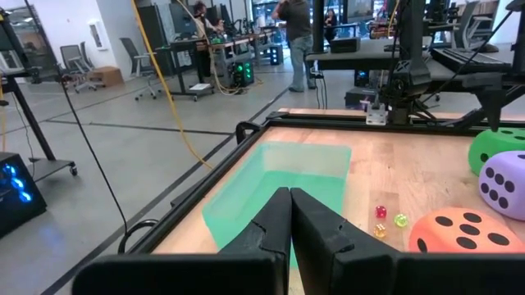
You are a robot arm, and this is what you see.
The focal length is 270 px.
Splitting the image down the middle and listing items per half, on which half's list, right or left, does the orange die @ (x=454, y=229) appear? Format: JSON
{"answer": "right"}

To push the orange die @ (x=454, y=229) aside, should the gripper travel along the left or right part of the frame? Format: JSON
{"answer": "right"}

